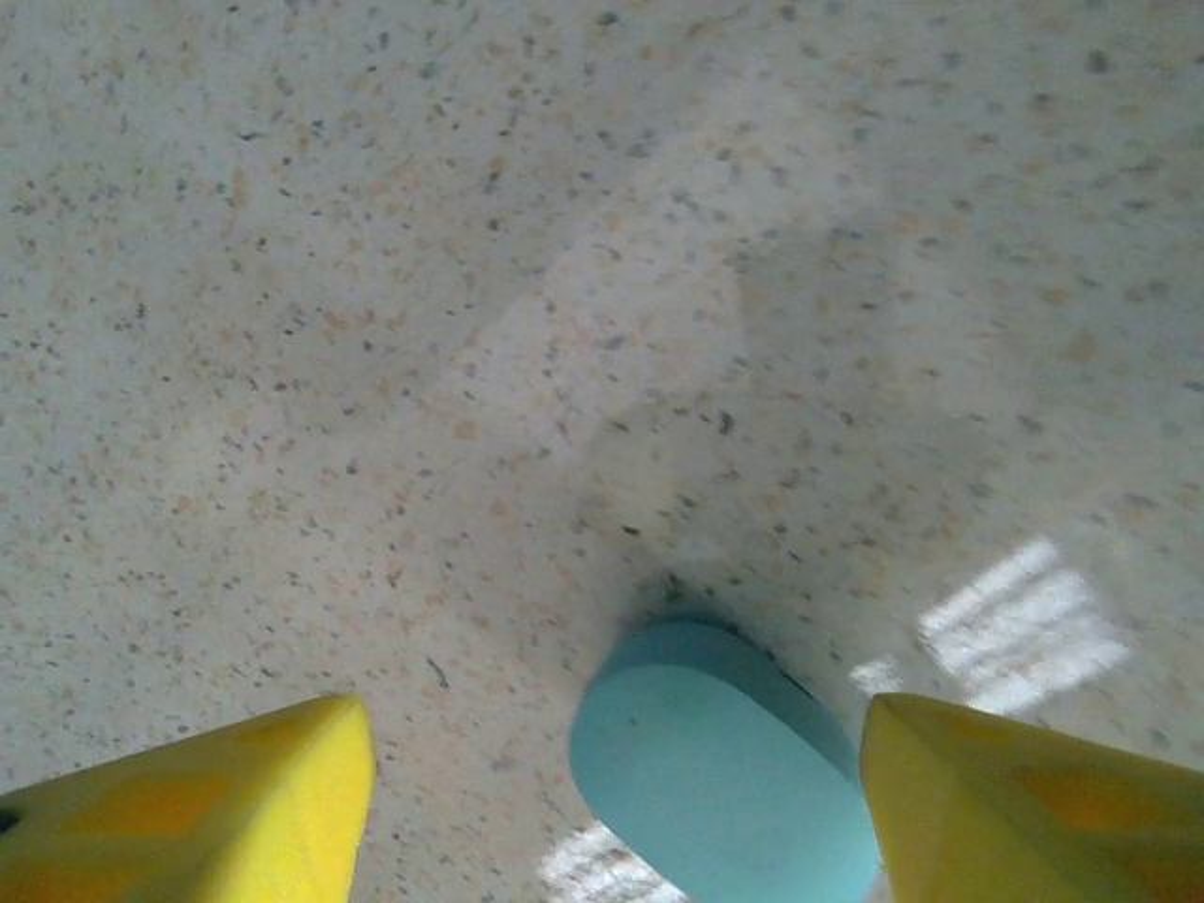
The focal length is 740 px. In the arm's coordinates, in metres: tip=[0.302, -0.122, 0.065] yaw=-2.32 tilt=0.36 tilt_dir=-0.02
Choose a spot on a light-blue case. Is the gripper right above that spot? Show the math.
Light-blue case: at (725, 762)
Going straight down, the gripper lands at: (682, 583)
Gap right in the picture ≈ 0.012 m
Gap up in the picture ≈ -0.022 m
Picture right, in the arm's axes = (cos(yaw), sin(yaw)) = (cos(-2.32), sin(-2.32)) = (-0.681, -0.732)
Picture up, in the arm's axes = (-sin(yaw), cos(yaw)) = (0.732, -0.681)
Move = gap right × picture right + gap up × picture up = 0.012 × (-0.681, -0.732) + (-0.022) × (0.732, -0.681) = (-0.024, 0.006) m
Goal = tip + move = (0.302, -0.122) + (-0.024, 0.006) = (0.278, -0.116) m
Length of the move = √((-0.024)² + 0.006²) = 0.025 m
Lined up (within 0.02 m)? 0.025 ≥ 0.02, so no
